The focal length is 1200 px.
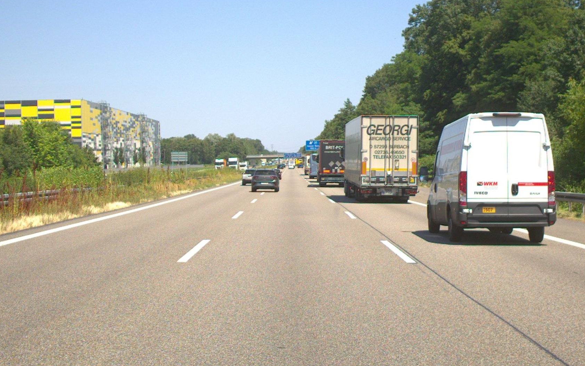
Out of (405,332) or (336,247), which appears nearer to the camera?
(405,332)

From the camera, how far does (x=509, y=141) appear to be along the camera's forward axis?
2274 centimetres

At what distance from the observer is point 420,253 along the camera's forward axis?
2198 centimetres

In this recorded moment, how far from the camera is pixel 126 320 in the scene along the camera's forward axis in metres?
12.4

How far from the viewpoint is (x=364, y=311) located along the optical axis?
13.2m

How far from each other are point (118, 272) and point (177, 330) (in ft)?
21.1

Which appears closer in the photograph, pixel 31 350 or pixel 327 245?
pixel 31 350

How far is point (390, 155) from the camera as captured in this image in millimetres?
52909

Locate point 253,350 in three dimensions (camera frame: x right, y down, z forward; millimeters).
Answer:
(-342, 1432, 10336)

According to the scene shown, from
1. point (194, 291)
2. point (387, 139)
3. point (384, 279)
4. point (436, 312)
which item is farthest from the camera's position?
point (387, 139)

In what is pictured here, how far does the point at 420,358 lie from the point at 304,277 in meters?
7.38

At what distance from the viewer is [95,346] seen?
10653 millimetres

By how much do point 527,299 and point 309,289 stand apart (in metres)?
2.89

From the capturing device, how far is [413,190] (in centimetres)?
5295

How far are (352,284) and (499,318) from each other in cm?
384

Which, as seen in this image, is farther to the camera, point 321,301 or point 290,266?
point 290,266

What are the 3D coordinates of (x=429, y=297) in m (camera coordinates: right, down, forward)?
(1.67, 1.38, 14.52)

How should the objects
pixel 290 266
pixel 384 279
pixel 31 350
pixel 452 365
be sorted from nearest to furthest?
pixel 452 365
pixel 31 350
pixel 384 279
pixel 290 266

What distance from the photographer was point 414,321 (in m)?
12.2

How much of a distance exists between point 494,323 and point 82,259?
32.6ft

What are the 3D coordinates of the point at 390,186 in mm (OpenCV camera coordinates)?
(4320, 160, 52887)

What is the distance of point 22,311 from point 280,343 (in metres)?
3.73

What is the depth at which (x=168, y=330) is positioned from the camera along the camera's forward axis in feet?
37.8
